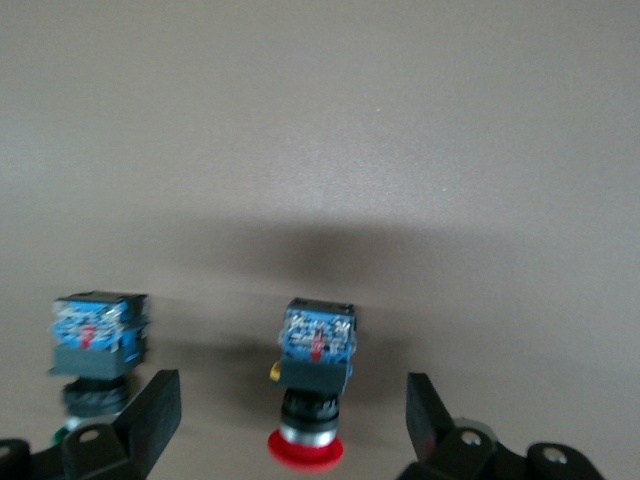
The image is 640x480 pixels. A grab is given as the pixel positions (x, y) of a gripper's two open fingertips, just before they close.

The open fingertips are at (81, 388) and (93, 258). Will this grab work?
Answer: No

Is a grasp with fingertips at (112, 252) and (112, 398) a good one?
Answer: No

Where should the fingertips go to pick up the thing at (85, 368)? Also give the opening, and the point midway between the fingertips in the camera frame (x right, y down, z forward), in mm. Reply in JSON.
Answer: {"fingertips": [[45, 346], [174, 309]], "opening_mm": 79, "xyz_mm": [-118, 48, 211]}

